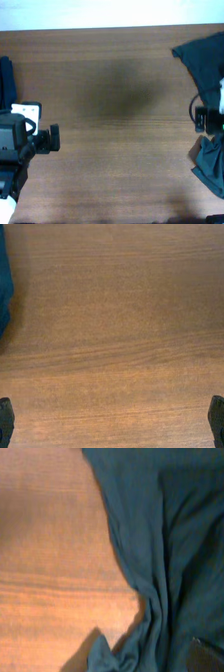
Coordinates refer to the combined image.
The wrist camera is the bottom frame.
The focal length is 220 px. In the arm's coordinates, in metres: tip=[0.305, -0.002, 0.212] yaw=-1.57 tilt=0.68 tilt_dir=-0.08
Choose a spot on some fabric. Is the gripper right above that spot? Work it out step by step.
Fabric: pixel (208, 548)
Where the gripper would land: (75, 631)
Gap right in the picture ≈ 0.201 m
Gap up in the picture ≈ 0.124 m
Picture right, in the arm's axes = (cos(yaw), sin(yaw)) = (cos(-1.57), sin(-1.57)) = (0.001, -1.000)
Picture up, in the arm's axes = (-sin(yaw), cos(yaw)) = (1.000, 0.001)
Move = gap right × picture right + gap up × picture up = 0.201 × (0.001, -1.000) + 0.124 × (1.000, 0.001) = (0.124, -0.201) m
New position = tip + move = (0.305, -0.002) + (0.124, -0.201) = (0.429, -0.203) m
Length of the move = √(0.124² + (-0.201)²) = 0.236 m
Lined up (within 0.02 m)? 0.236 ≥ 0.02, so no
